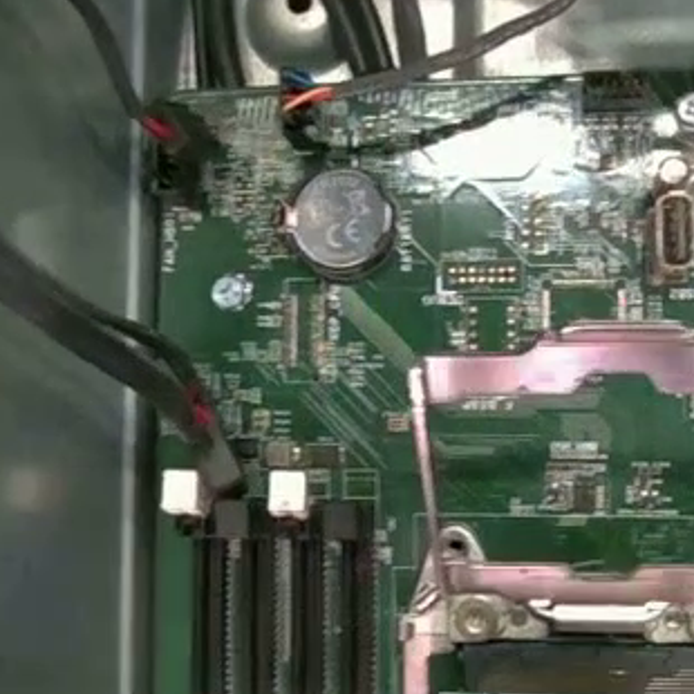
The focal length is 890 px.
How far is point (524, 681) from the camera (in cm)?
17.1
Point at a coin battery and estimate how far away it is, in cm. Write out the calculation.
Location: (341, 220)
Endpoints: (304, 183), (382, 261)
Apparent size = √((382 − 304)² + (261 − 183)²) = 110 px
True size ≈ 2.3 cm
Distance from the camera = focal length × true size / apparent size = 890 × 2.3 / 110 = 18.6 cm
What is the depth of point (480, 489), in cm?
17.8
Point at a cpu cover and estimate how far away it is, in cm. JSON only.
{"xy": [625, 354], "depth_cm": 12.8}
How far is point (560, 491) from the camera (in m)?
0.177
